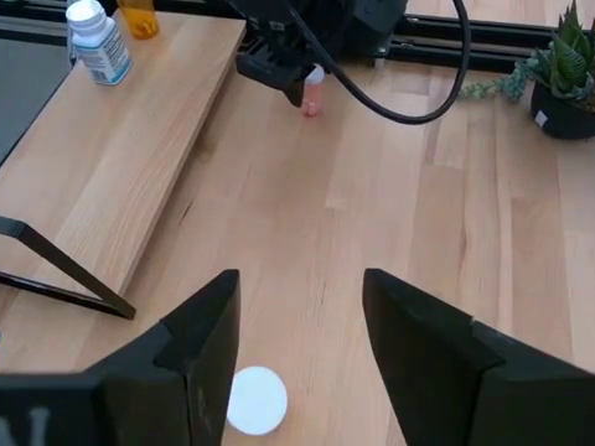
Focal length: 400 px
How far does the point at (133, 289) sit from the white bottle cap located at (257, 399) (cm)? approx. 18.6 cm
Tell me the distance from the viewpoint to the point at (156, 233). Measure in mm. approx. 425 mm
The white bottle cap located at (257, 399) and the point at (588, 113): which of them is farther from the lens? the point at (588, 113)
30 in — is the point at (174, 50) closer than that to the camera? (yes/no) yes
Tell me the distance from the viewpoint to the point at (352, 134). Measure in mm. approx. 490 mm
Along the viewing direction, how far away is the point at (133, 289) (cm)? approx. 39.3 cm
